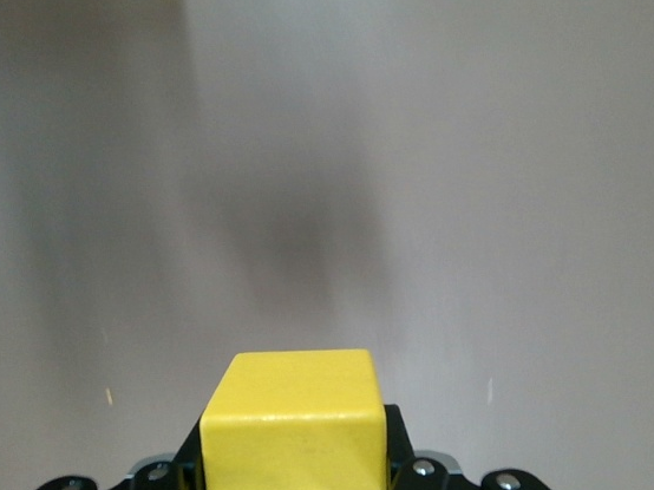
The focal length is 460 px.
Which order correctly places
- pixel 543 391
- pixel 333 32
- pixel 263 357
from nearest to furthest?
1. pixel 263 357
2. pixel 543 391
3. pixel 333 32

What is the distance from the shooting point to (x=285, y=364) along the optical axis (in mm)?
160

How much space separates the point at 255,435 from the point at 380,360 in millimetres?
208

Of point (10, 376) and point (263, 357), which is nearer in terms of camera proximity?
point (263, 357)

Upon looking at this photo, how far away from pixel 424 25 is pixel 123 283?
28.8 centimetres

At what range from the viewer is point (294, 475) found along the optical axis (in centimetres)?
12.5

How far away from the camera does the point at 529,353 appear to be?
316 mm

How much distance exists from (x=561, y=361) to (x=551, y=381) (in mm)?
16

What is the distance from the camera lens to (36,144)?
0.34 metres

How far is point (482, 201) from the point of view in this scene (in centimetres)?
32.3

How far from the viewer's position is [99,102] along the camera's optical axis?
1.123ft

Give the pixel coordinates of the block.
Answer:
[293,436]

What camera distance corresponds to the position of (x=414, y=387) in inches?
12.60

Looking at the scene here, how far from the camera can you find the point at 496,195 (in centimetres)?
32.3

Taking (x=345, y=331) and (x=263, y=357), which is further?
(x=345, y=331)

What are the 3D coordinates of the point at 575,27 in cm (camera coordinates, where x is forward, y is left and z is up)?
(32.5, -17.7, 15.4)

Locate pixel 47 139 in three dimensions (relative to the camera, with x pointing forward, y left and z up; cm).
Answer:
(34.3, 20.8, 7.8)

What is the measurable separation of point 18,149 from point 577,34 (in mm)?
417
